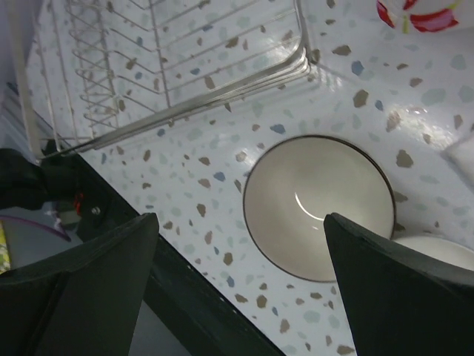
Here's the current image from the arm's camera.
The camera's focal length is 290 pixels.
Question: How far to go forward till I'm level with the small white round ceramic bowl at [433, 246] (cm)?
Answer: 2.7

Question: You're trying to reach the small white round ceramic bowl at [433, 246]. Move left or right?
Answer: right

